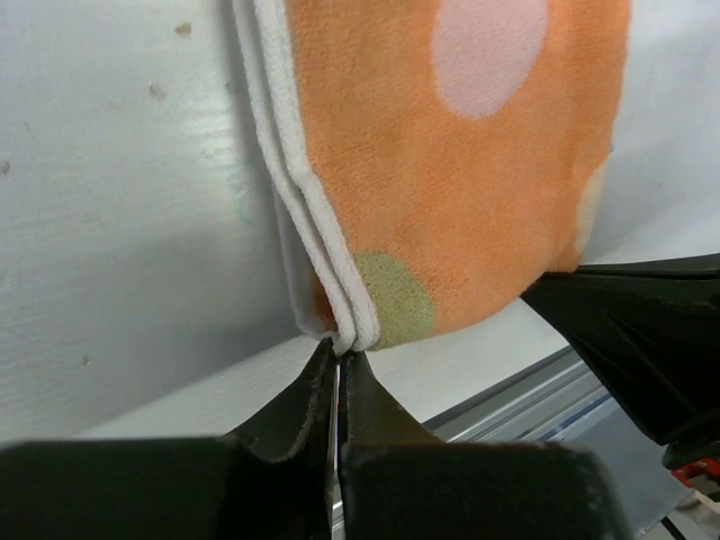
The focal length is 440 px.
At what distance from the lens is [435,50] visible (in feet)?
0.412

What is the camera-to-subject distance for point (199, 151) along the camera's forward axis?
0.115 m

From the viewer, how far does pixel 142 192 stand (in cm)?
11.2

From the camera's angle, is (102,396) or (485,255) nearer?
(102,396)

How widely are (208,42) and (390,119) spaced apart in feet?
0.168

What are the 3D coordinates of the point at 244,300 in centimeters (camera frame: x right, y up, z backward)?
(-4.0, -0.9, -14.2)

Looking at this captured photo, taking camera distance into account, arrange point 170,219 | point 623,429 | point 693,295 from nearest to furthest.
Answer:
point 170,219 < point 693,295 < point 623,429

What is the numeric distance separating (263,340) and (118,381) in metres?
0.046

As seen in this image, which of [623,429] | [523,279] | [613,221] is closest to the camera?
[523,279]

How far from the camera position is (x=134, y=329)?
0.128m

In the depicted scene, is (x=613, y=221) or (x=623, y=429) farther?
(x=623, y=429)

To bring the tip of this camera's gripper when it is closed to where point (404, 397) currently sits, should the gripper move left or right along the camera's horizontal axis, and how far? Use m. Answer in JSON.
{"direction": "right", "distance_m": 0.026}

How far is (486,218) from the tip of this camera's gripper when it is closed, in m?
0.067

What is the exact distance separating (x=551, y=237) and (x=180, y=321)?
139 mm

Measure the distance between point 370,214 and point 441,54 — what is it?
5.1cm

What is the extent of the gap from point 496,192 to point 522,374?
150mm

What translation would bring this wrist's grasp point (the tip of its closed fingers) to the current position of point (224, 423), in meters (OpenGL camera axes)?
(-0.045, -0.031, -0.013)

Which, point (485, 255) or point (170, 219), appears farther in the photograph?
point (485, 255)

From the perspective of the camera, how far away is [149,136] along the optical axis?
0.352 ft

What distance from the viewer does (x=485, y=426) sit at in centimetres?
26.7

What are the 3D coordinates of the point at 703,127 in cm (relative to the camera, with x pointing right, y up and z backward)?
(18.6, 8.1, -24.0)

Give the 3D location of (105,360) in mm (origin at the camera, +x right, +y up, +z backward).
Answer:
(-77, -25, -127)

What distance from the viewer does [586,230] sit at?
182mm

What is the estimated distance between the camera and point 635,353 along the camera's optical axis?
0.559 ft

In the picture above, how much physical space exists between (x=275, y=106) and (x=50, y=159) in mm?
53

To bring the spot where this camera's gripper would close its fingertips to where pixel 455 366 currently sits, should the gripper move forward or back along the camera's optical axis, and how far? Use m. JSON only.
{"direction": "forward", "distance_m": 0.076}

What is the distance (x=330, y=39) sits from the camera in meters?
0.108
